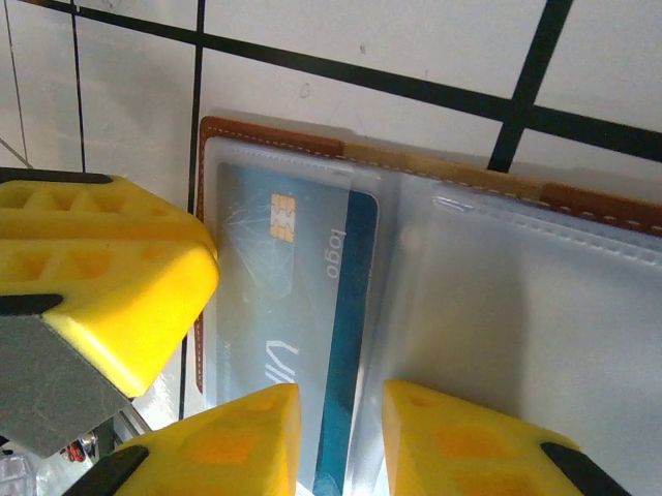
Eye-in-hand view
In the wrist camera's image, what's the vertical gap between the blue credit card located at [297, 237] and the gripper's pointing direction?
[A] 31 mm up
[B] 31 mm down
A
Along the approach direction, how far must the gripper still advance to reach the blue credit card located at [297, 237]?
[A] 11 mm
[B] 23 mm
B
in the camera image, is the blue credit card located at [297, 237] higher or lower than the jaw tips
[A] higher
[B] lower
A
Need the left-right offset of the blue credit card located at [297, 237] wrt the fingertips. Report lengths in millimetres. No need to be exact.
10 mm to the left.
